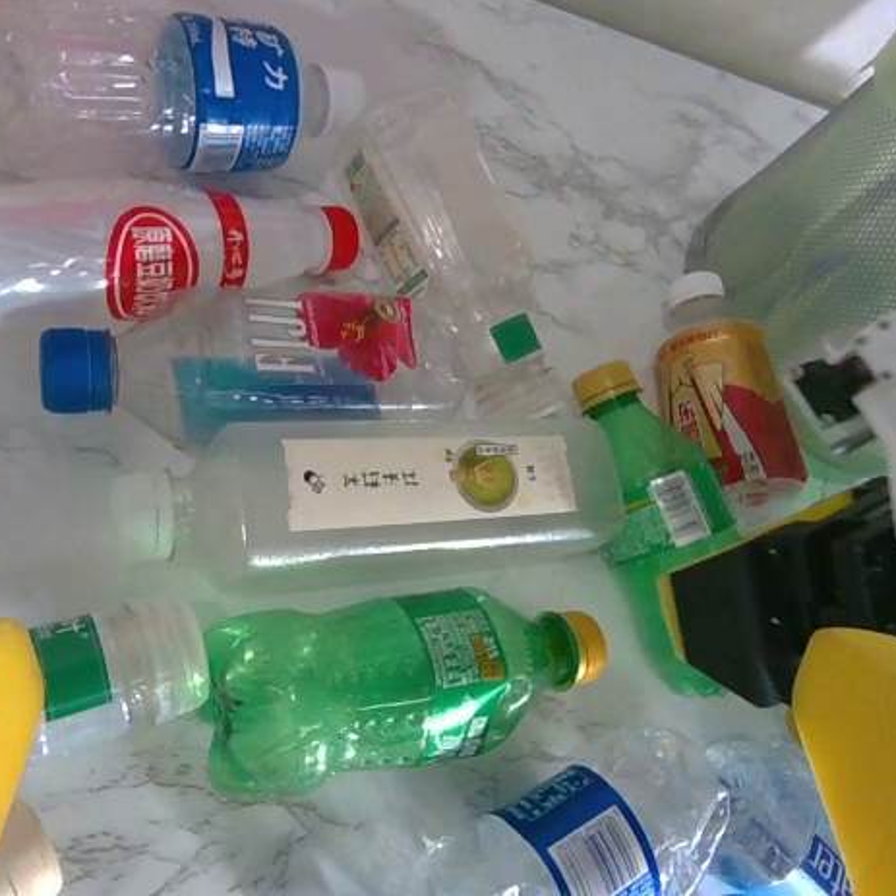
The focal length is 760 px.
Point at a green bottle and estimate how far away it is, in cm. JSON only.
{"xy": [405, 682], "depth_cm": 25.6}
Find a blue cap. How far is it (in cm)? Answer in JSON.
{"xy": [78, 378], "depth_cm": 26.1}
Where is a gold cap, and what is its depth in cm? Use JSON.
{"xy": [608, 382], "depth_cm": 37.1}
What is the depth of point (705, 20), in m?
0.586
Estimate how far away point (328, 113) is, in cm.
35.0
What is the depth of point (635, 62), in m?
0.552
